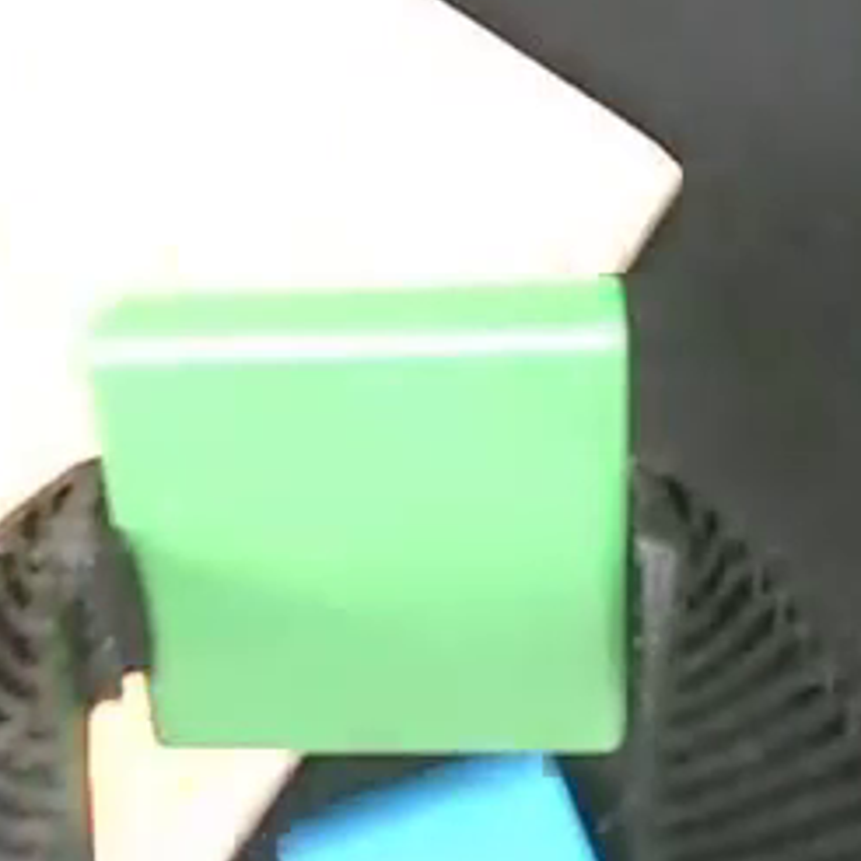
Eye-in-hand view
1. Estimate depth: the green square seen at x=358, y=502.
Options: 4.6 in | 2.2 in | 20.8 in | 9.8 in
4.6 in
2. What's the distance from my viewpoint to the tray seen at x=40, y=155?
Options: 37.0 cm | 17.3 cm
17.3 cm
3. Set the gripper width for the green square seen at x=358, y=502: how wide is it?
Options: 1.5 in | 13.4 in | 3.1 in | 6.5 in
1.5 in
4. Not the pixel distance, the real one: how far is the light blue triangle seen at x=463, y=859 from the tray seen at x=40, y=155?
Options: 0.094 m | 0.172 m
0.094 m
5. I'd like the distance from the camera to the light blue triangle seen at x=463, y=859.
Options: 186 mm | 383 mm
186 mm
